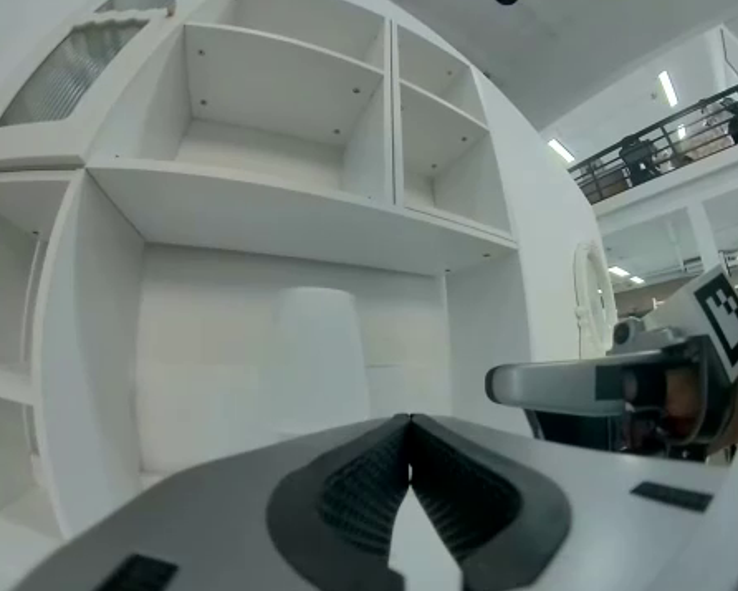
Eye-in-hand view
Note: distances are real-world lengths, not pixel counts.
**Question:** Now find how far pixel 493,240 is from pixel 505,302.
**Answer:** 5.3 inches

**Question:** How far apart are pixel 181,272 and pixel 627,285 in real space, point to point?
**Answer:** 297.8 inches

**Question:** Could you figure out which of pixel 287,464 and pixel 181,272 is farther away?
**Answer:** pixel 181,272

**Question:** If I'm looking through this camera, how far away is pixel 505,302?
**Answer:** 18.2 inches

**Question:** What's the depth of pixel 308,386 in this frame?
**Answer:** 11.0 inches

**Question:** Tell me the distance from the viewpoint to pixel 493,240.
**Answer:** 16.2 inches

